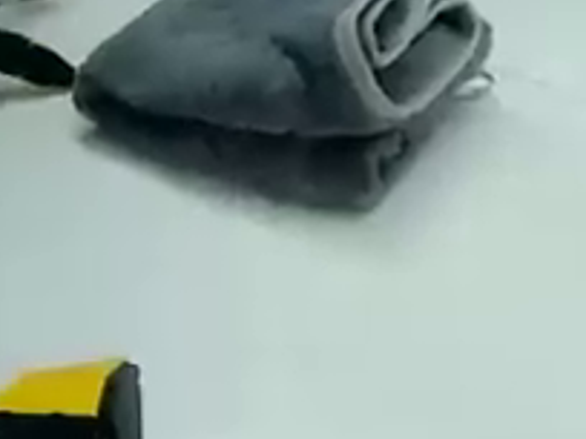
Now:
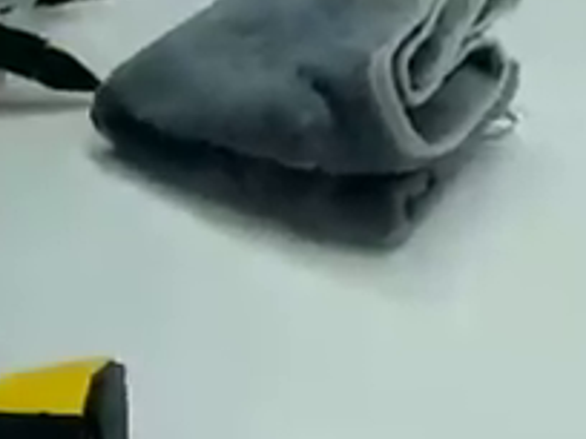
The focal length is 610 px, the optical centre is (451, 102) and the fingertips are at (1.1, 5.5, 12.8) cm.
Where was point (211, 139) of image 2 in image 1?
[186, 113]
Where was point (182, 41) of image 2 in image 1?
[157, 20]
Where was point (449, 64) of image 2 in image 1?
[417, 25]
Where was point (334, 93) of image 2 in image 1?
[305, 59]
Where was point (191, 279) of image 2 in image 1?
[177, 257]
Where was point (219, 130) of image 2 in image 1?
[194, 104]
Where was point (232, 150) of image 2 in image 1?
[207, 122]
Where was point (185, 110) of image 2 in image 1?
[160, 87]
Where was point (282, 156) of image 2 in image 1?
[256, 123]
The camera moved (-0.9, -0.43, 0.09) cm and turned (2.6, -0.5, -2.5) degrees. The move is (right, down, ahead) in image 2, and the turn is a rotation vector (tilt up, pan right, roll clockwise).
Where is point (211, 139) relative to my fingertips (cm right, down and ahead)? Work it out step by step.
Same point in image 1: (186, 113)
Lens distortion: too large to triangulate
Depth by eye: about 24.2 cm
Right of the camera: about -10.1 cm
Down from the camera: about 1.5 cm
Offset = (right, down, depth) - fingertips = (-10.1, 1.5, 24.2) - (1.1, 5.5, 12.8) = (-11.2, -4.0, 11.4) cm
Would the fingertips close on that exact spot? no
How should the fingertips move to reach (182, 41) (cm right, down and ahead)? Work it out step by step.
Same point in image 1: (157, 20)
Lens distortion: too large to triangulate
Depth by eye: about 28.1 cm
Right of the camera: about -13.4 cm
Down from the camera: about -3.0 cm
Offset = (right, down, depth) - fingertips = (-13.4, -3.0, 28.1) - (1.1, 5.5, 12.8) = (-14.5, -8.5, 15.3) cm
Would the fingertips close on that exact spot? no
